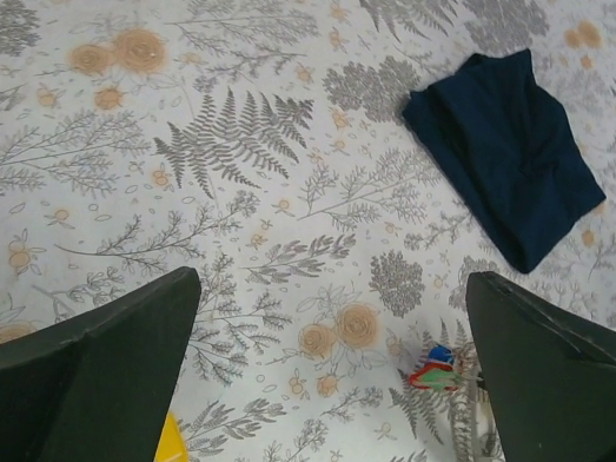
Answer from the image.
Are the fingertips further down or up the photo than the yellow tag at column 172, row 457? Up.
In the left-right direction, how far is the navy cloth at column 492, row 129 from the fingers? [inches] 6.6 inches right.
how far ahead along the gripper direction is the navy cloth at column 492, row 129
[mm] 312 millimeters.
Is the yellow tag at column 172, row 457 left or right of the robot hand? Left.
